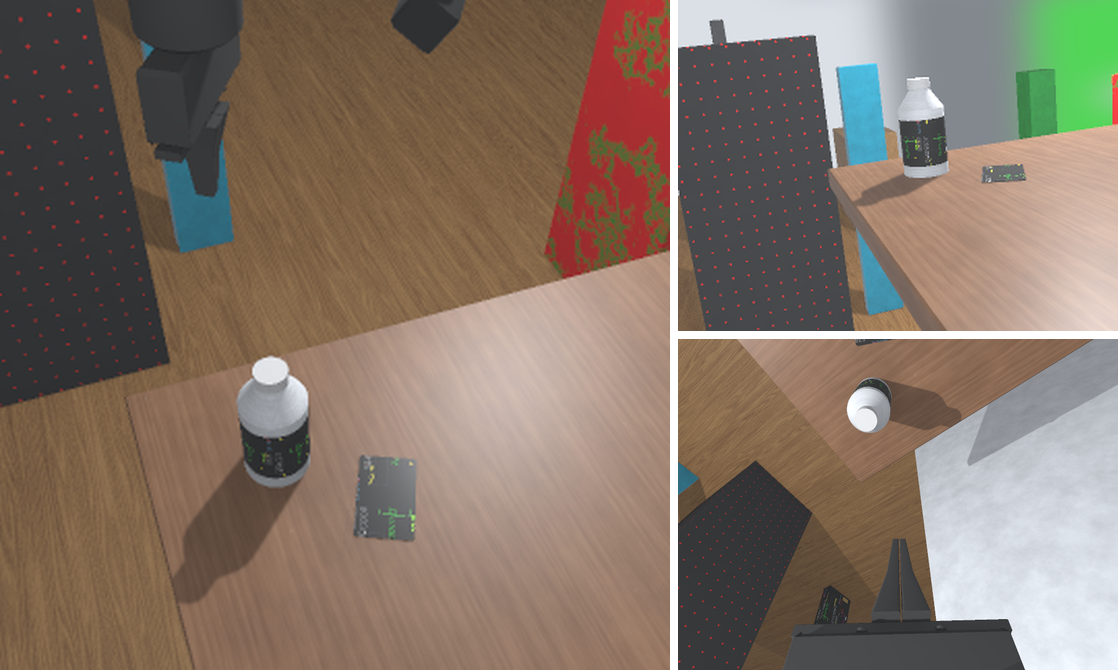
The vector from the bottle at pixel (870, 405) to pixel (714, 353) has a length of 1.33m.
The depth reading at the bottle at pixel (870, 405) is 0.34m.
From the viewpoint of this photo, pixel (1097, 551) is 0.47m away.
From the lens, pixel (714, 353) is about 1.20m away.
